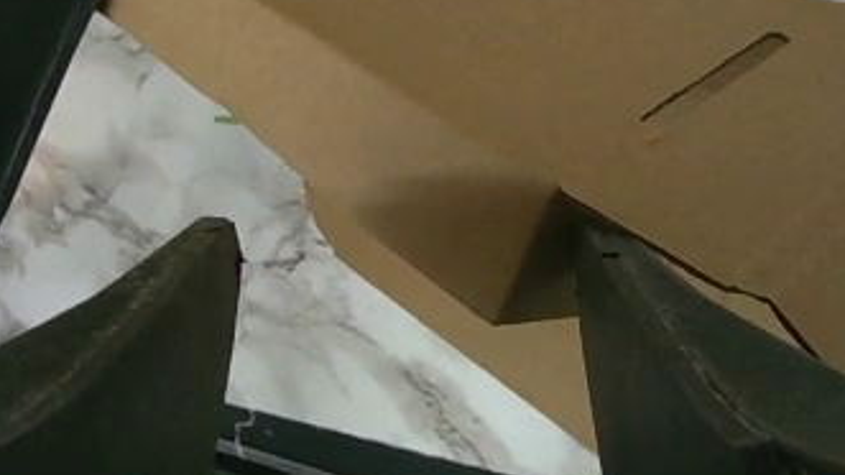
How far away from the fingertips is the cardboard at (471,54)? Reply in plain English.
Straight-line range from the fingertips to the cardboard at (471,54): 3.5 centimetres.
